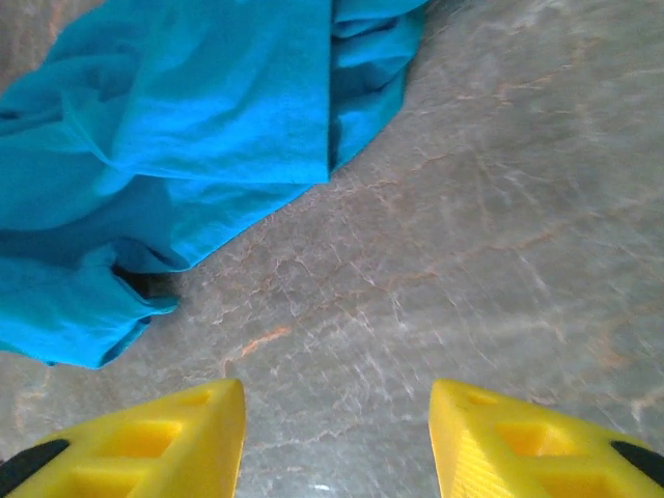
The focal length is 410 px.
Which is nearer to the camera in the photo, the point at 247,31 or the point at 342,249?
the point at 247,31

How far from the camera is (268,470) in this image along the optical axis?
336 millimetres

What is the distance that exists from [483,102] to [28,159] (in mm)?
276

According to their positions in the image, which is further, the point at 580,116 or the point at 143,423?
the point at 580,116

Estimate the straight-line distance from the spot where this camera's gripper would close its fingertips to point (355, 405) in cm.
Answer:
19.6

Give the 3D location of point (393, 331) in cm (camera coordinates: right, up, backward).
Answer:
(3.4, -5.1, -24.3)

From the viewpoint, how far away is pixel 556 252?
192mm

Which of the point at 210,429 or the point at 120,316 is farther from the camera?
the point at 120,316

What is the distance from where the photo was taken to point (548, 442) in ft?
0.229

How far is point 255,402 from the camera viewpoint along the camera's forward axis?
1.033 feet

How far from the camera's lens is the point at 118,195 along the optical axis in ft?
0.905

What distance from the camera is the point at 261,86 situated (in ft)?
0.594

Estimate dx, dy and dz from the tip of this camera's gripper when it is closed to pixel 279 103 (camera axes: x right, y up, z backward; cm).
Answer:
(-2.6, 10.0, -9.0)

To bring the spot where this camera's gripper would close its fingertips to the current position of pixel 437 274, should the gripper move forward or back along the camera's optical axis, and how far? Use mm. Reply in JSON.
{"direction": "forward", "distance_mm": 127}

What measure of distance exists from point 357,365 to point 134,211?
187 mm

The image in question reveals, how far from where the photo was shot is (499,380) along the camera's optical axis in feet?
0.738

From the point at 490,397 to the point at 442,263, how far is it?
142mm

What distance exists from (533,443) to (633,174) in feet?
0.489

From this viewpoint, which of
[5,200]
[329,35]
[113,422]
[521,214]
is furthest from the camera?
[5,200]

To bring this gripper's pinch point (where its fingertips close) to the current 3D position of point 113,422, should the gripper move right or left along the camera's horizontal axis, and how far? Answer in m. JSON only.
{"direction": "left", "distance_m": 0.039}

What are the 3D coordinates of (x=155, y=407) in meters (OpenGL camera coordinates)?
(-0.034, -0.030, -0.075)

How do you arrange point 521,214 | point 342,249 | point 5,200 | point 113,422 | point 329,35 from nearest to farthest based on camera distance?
point 113,422
point 329,35
point 521,214
point 342,249
point 5,200

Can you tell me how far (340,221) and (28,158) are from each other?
20.7 centimetres

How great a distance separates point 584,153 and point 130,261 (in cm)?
28.5

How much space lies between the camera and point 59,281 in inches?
11.21

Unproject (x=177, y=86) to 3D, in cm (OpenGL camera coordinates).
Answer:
(-7.4, 7.4, -18.9)

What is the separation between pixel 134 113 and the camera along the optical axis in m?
0.200
